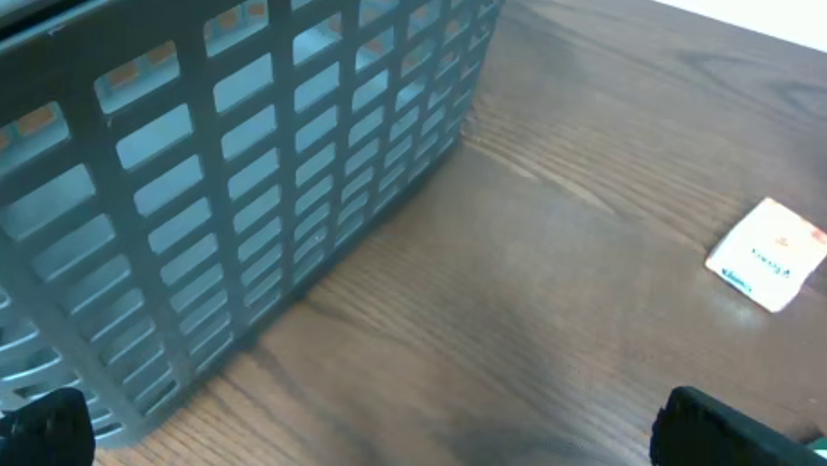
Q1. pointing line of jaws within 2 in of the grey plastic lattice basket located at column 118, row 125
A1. no

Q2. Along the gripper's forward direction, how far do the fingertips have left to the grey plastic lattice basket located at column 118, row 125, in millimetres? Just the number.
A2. 88

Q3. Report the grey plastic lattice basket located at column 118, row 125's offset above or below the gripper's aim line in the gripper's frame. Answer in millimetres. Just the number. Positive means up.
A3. 22

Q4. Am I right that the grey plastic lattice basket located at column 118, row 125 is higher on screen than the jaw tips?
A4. yes

